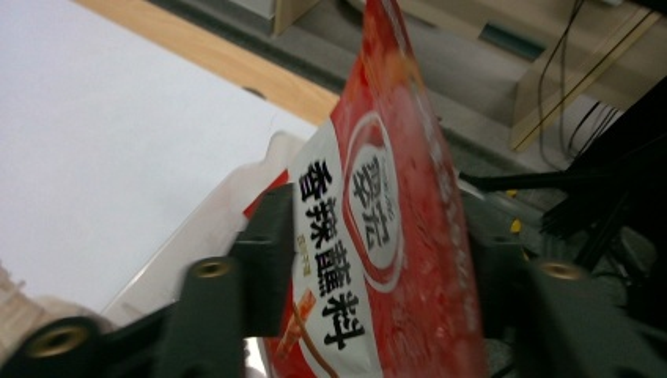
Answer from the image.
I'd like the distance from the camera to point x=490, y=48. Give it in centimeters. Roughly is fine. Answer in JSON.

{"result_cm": 120}

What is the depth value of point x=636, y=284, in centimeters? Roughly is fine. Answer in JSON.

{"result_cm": 111}

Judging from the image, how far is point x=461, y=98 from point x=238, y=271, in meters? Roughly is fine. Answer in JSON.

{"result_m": 1.66}

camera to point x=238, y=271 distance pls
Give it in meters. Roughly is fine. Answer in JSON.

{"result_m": 0.07}

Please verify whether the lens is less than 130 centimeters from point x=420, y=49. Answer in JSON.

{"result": false}

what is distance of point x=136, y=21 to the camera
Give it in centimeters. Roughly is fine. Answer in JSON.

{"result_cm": 45}

